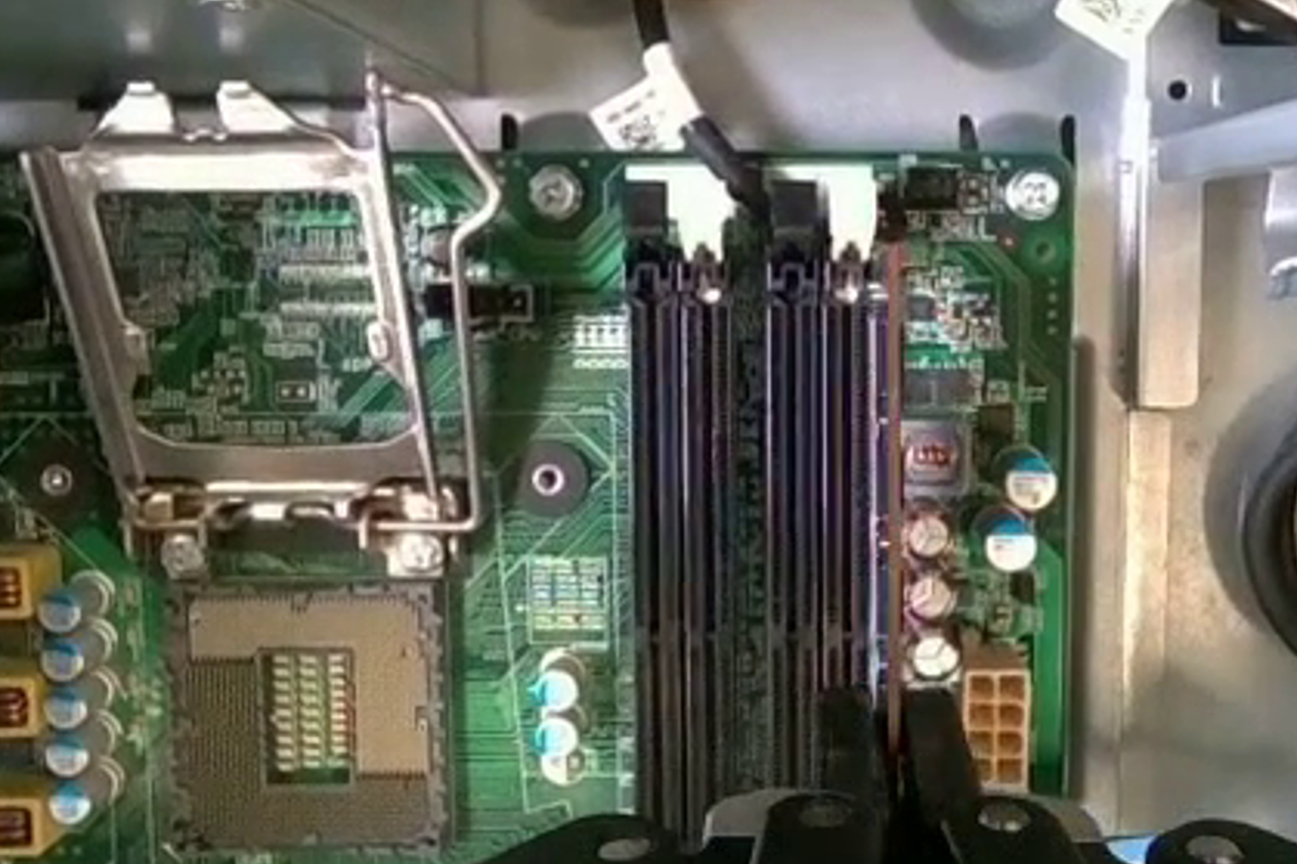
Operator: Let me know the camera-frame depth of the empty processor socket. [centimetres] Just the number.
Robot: 18.9
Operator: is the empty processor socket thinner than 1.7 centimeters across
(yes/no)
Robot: no
